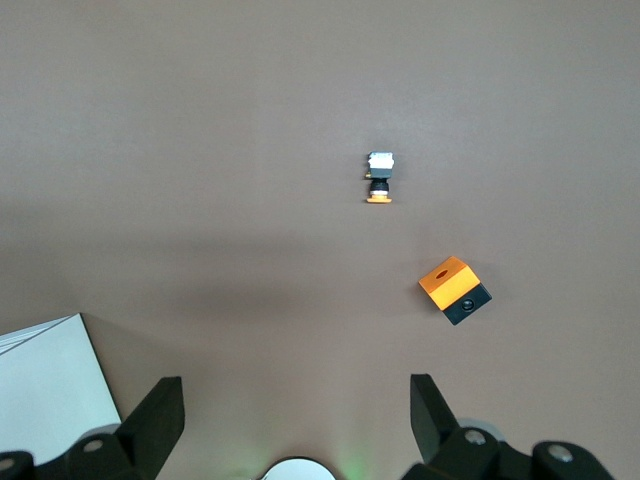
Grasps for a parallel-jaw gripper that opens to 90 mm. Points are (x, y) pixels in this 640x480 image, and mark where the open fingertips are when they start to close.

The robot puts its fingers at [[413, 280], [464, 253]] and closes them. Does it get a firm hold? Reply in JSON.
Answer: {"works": false, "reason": "slips"}

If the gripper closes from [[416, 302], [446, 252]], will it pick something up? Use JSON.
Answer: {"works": false, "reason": "slips"}

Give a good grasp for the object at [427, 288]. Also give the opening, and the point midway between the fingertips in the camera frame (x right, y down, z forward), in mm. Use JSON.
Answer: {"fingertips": [[431, 308], [478, 273]], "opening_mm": 90, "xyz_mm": [205, 76, 597]}

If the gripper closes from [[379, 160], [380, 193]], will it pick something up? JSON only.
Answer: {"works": false, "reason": "too_narrow"}

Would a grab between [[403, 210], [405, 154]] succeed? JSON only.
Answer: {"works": false, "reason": "misses"}

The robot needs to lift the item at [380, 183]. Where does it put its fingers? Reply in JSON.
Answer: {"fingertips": [[363, 177], [396, 177]]}

